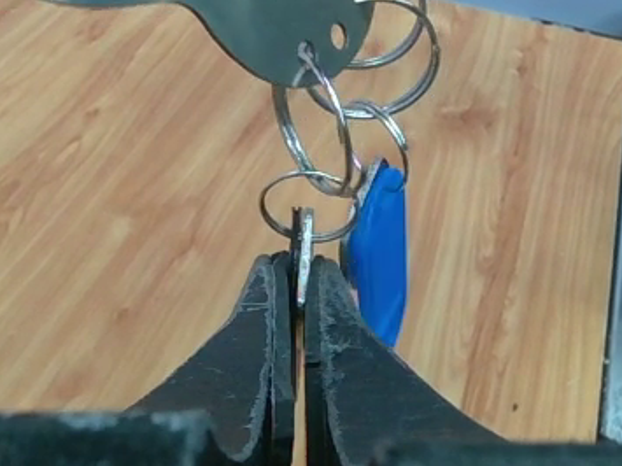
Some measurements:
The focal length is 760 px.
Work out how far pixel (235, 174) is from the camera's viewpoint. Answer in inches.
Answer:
20.1 inches
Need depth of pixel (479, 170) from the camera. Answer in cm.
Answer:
52.5 centimeters
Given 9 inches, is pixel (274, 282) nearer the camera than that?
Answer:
Yes
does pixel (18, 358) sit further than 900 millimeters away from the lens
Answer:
No
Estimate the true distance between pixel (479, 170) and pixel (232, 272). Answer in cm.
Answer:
19.1 centimeters
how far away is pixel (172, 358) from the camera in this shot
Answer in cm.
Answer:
41.1 centimeters
